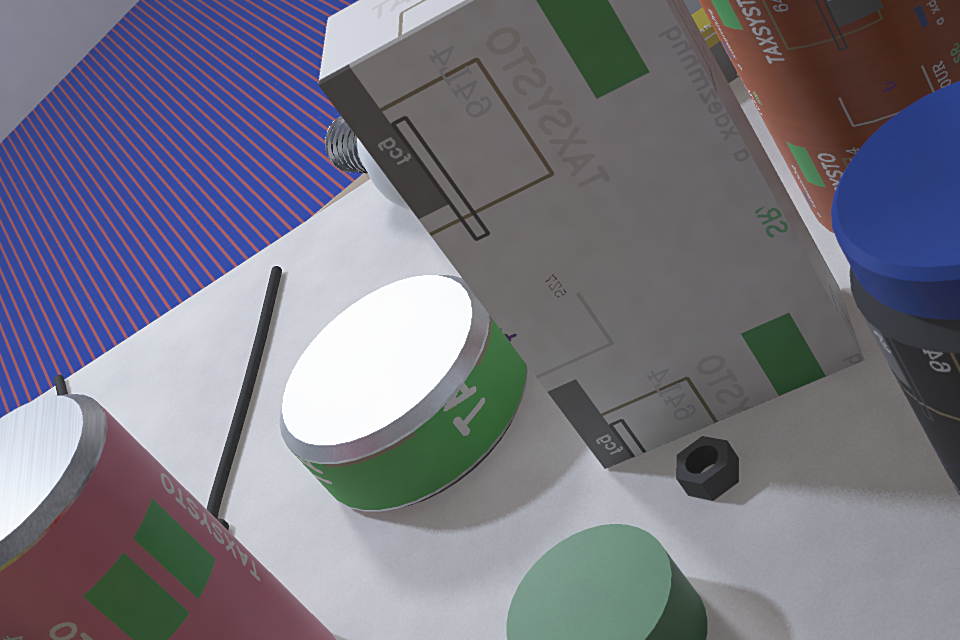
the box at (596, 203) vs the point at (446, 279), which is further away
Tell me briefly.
The more distant is the point at (446, 279).
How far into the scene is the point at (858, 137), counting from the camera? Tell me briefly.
Around 41.8 cm.
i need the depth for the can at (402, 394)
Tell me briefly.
About 47.5 cm.
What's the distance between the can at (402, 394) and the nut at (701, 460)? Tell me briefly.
That's roughly 10.3 cm.
